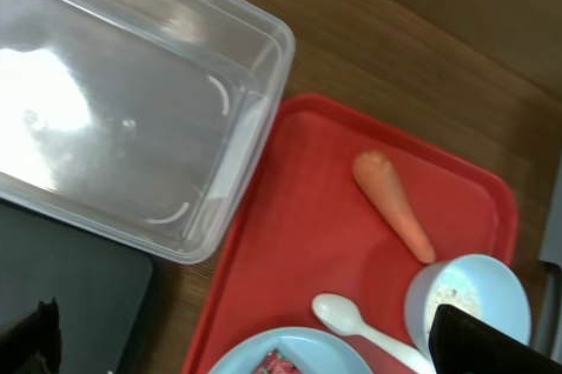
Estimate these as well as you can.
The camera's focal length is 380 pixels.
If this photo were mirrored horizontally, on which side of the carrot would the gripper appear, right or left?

right

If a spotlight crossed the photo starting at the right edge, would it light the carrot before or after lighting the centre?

before

